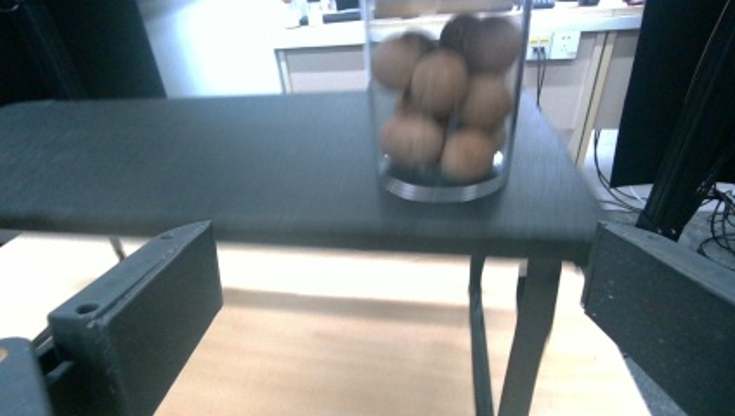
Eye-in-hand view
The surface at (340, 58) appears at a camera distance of 60 in.
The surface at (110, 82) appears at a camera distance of 57 in.
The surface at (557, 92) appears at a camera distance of 56 in.
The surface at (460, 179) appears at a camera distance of 6 in.
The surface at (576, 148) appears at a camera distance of 60 in.
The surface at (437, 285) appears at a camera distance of 17 in.
